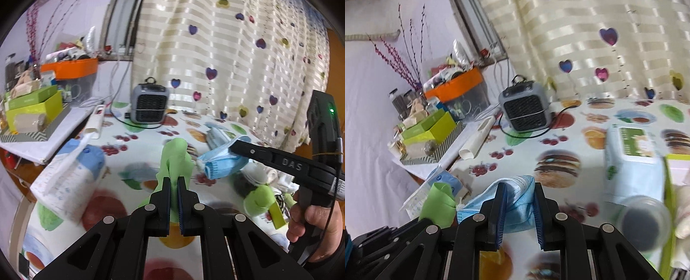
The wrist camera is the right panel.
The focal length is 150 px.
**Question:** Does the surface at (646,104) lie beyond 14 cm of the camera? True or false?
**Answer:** true

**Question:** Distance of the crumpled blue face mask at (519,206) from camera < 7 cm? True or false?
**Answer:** false

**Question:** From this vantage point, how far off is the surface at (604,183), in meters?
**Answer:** 0.225 m

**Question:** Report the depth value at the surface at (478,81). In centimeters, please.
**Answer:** 66.6 cm

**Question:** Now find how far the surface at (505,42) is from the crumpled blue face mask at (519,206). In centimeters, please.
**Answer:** 54.1 cm

